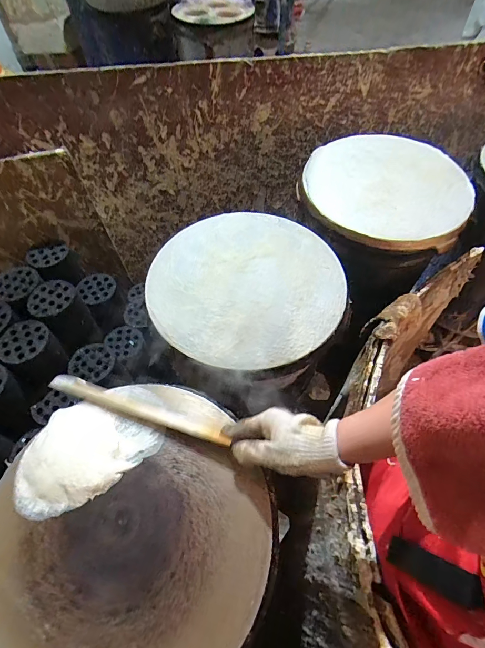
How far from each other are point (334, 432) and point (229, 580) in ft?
0.731

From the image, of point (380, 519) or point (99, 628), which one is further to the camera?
point (380, 519)

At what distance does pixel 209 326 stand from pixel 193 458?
0.737 feet

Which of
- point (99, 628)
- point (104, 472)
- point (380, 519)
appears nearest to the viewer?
point (99, 628)

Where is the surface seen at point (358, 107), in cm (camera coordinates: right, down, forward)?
(35.1, -65.5, 103.0)

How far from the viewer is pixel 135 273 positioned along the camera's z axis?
142.1 centimetres

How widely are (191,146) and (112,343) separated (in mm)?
649

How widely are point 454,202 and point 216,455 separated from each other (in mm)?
808

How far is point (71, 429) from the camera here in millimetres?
512

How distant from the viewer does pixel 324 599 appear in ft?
2.201

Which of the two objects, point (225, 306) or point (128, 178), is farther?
point (128, 178)

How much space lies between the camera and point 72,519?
449 millimetres

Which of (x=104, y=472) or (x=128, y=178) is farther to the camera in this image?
(x=128, y=178)

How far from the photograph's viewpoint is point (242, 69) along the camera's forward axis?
0.891 meters

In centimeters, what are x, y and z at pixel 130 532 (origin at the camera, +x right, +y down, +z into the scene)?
(-14.3, 26.6, 43.6)

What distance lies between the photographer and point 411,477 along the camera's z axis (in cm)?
24.4

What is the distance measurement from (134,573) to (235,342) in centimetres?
34.4

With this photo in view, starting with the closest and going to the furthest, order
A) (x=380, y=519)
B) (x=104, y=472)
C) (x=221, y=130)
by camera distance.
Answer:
(x=104, y=472)
(x=380, y=519)
(x=221, y=130)

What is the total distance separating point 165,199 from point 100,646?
1137mm

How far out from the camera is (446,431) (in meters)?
0.203

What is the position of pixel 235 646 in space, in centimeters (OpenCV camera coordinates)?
(-0.7, 36.4, 38.5)

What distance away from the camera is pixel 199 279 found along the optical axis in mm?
664

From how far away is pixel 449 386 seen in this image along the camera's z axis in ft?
0.715
